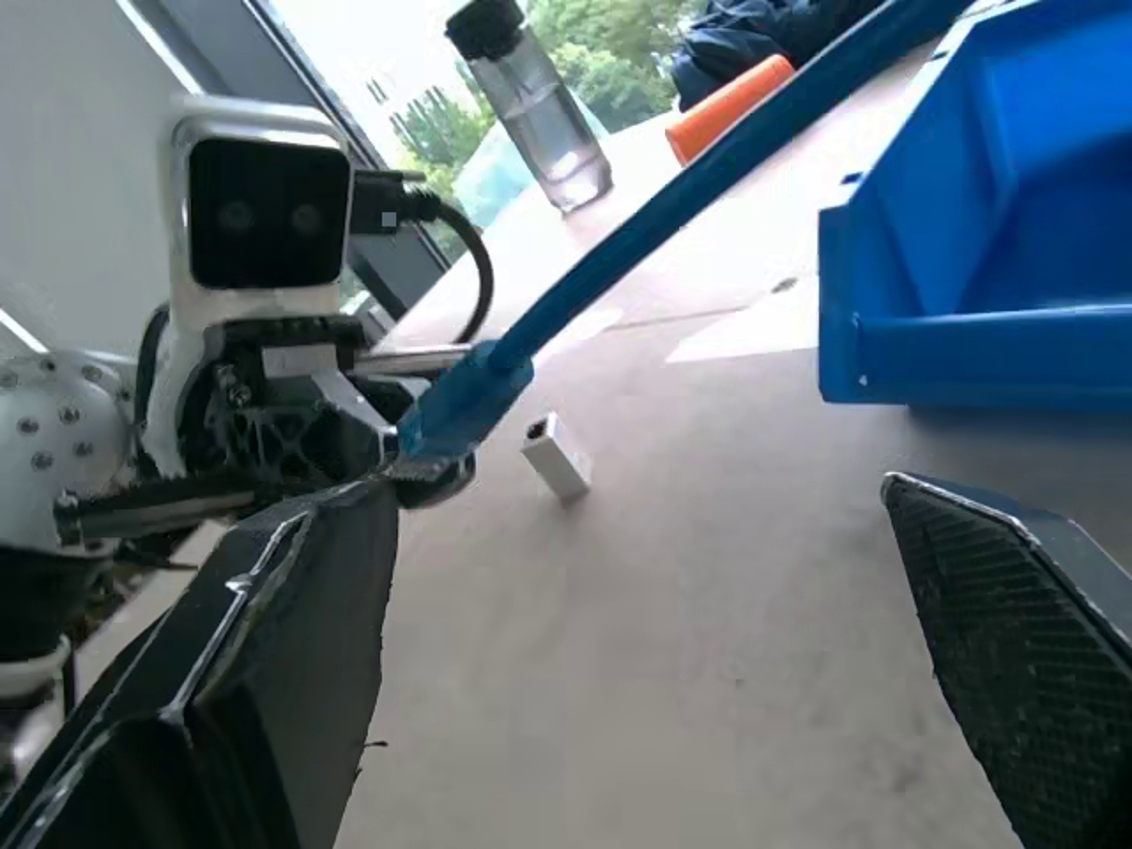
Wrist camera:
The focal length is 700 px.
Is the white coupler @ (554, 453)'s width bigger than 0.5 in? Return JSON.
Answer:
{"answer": true}
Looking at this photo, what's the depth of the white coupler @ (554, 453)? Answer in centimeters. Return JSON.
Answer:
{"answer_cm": 31.8}
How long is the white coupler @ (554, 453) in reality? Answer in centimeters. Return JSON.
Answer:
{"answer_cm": 4.1}
